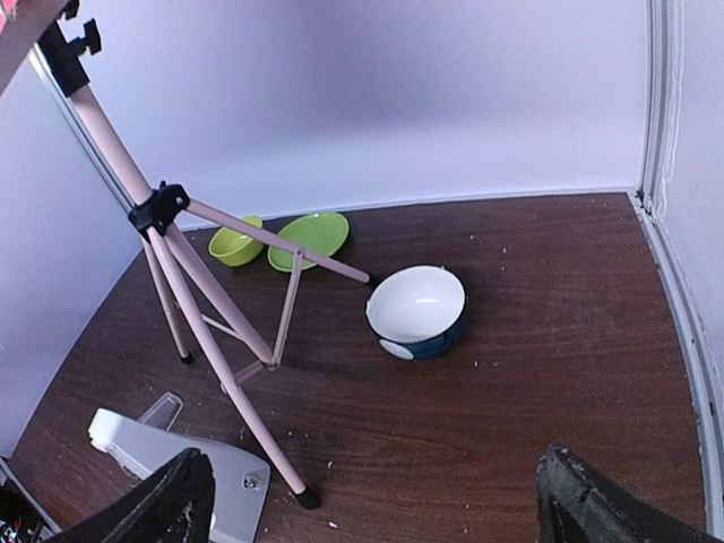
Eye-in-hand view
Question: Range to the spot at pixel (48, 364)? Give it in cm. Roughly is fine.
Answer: About 65 centimeters.

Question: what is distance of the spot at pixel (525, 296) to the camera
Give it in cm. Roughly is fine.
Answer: About 46 centimeters.

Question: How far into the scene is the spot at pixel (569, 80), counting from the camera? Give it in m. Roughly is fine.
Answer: About 0.47 meters.

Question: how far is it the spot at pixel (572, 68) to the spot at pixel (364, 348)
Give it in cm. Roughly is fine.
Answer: About 50 centimeters.

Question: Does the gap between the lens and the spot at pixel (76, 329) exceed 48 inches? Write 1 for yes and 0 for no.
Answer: 0

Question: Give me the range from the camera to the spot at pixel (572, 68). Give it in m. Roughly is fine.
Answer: About 0.45 meters.

